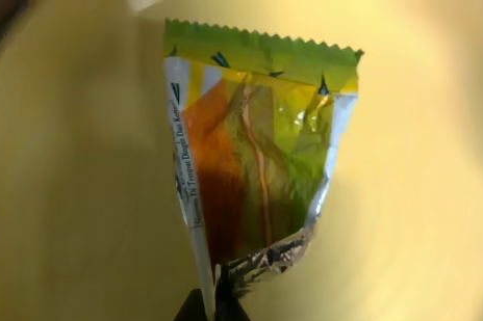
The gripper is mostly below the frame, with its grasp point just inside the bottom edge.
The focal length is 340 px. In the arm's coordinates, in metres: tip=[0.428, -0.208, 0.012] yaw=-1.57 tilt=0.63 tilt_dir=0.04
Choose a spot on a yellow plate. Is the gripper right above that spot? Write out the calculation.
Yellow plate: pixel (50, 209)
Where the gripper would land: (205, 299)
Offset right in the image ≈ -0.051 m
Offset up in the image ≈ 0.029 m
Image right, in the arm's axes = (cos(yaw), sin(yaw)) = (cos(-1.57), sin(-1.57)) = (0.001, -1.000)
Image up, in the arm's axes = (-sin(yaw), cos(yaw)) = (1.000, 0.001)
Move = offset right × image right + offset up × image up = -0.051 × (0.001, -1.000) + 0.029 × (1.000, 0.001) = (0.029, 0.051) m
Target = tip + move = (0.428, -0.208) + (0.029, 0.051) = (0.457, -0.157) m
Distance to move = √(0.029² + 0.051²) = 0.059 m
Lined up (within 0.02 m)? 0.059 ≥ 0.02, so no
